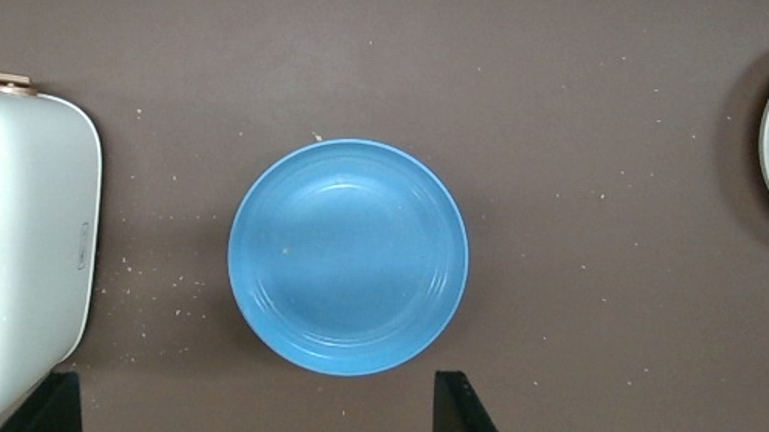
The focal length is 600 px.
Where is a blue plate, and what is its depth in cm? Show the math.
Pixel: (348, 236)
Edge pixels: (229, 256), (467, 256)
Apparent size = 467 - 229 = 238 px
Real size: about 19.7 cm
Distance = focal length * real size / apparent size = 600 * 19.7 / 238 = 49.7 cm
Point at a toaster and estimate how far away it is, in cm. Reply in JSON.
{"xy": [2, 151], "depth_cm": 35.7}
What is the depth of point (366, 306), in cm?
51.4
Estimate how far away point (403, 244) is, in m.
0.51
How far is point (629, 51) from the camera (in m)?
0.51
